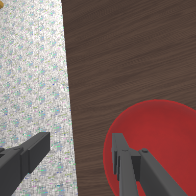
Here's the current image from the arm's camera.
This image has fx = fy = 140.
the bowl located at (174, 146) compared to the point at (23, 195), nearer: bowl located at (174, 146)
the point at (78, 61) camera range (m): 0.396
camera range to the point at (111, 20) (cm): 39.5
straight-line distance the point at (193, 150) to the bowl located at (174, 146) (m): 0.030
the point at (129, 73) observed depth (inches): 12.8
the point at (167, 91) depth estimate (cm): 28.1
